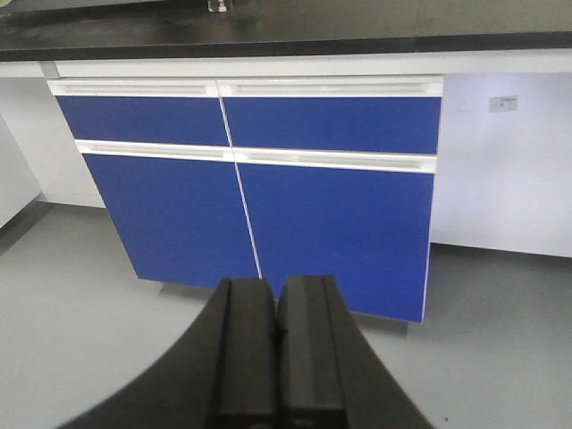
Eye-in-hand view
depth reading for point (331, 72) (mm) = 729
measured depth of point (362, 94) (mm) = 743
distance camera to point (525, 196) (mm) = 1137
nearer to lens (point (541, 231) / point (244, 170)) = point (244, 170)
